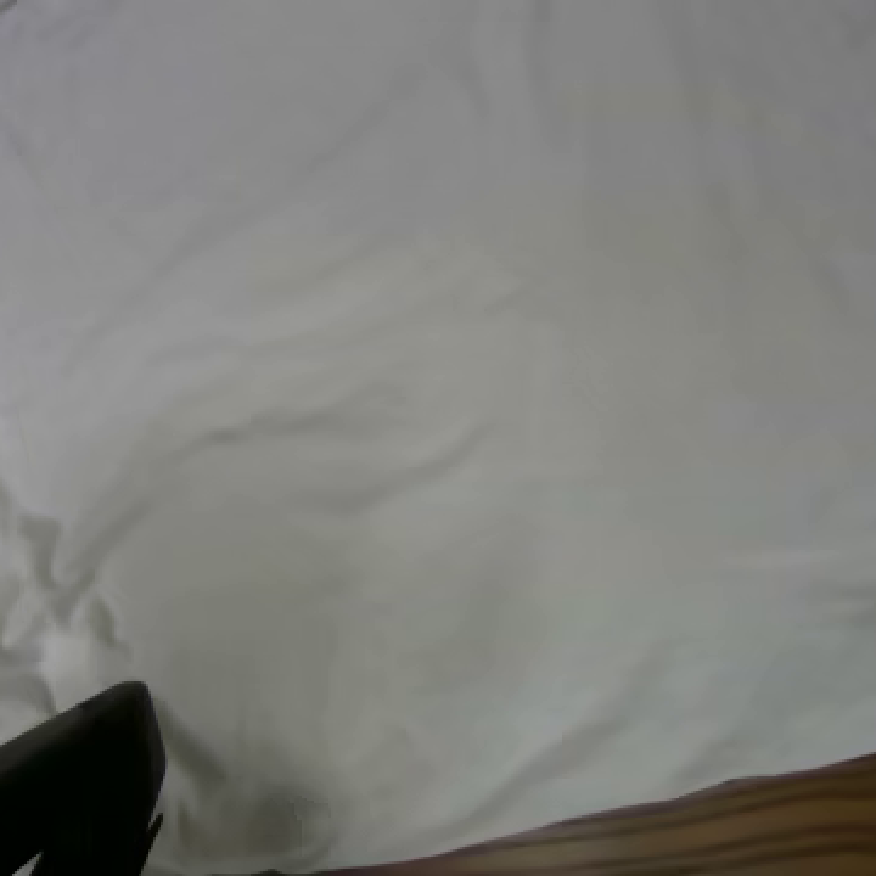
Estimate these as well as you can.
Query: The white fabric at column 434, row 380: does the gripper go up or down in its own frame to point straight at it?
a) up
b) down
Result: b)
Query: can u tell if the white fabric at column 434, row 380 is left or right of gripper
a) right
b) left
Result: b)
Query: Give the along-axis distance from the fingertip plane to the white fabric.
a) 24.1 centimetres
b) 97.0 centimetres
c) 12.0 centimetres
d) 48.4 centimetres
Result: a)
